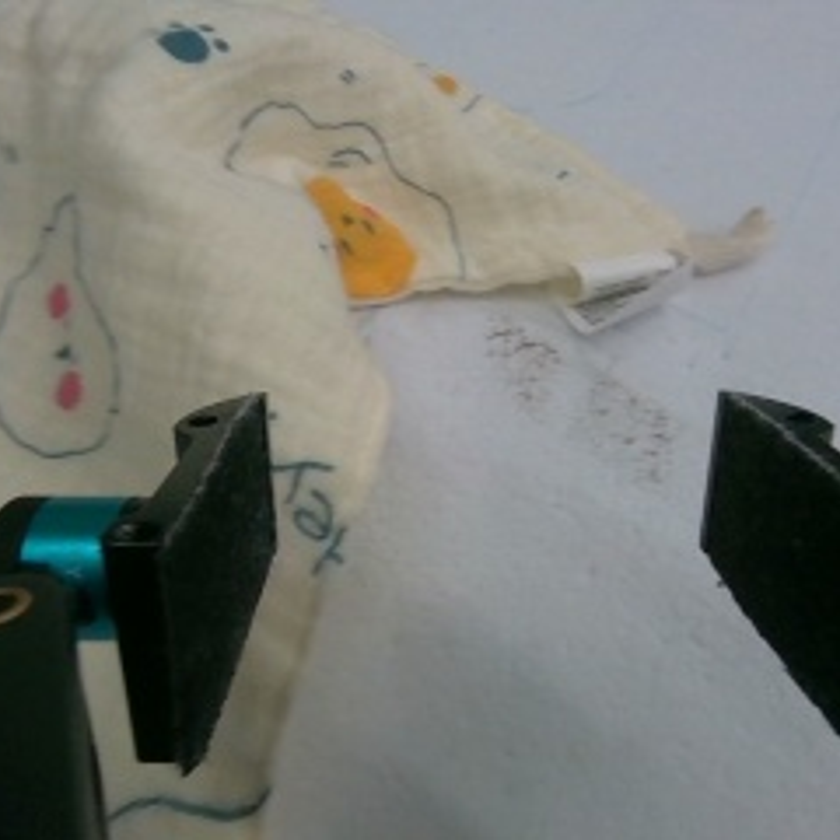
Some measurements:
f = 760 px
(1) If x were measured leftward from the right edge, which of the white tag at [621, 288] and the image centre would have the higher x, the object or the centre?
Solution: The centre
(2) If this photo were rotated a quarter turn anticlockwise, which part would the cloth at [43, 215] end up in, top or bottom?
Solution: Bottom
